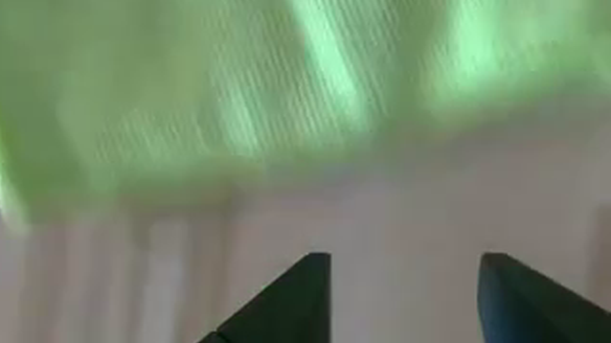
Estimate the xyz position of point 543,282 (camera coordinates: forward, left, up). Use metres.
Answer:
(0.090, -0.036, -0.017)

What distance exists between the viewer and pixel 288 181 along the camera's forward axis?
0.145m

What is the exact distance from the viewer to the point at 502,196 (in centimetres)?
13.9

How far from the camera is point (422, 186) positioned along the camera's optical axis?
0.141 metres

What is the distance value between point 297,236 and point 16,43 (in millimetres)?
82

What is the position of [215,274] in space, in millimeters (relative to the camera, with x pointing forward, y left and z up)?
(146, 20, -24)

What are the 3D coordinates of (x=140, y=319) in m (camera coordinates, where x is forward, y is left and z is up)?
(0.147, 0.038, -0.034)

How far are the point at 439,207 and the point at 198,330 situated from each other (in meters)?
0.062

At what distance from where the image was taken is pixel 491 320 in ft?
0.315

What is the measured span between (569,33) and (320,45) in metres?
0.058

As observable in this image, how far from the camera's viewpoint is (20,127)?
15.4cm

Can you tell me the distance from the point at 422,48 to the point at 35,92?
0.093 m

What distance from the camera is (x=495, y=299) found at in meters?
0.095

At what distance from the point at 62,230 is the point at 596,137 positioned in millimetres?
126

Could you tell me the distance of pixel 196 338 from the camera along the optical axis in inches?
5.73

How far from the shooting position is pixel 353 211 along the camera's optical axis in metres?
0.143

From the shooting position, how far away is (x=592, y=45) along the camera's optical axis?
13.9cm

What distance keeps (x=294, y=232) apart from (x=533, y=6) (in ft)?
0.252
